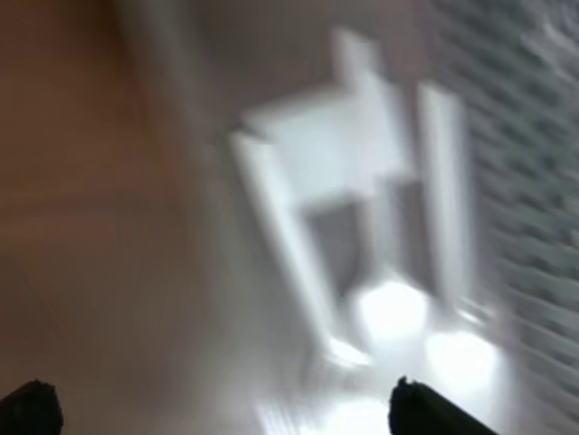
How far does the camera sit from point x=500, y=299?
About 253mm.
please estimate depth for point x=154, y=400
About 235mm.
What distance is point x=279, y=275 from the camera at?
About 237mm.
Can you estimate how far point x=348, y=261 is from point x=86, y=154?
About 127mm.
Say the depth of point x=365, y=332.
About 245mm.
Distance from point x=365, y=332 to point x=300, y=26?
About 140mm.
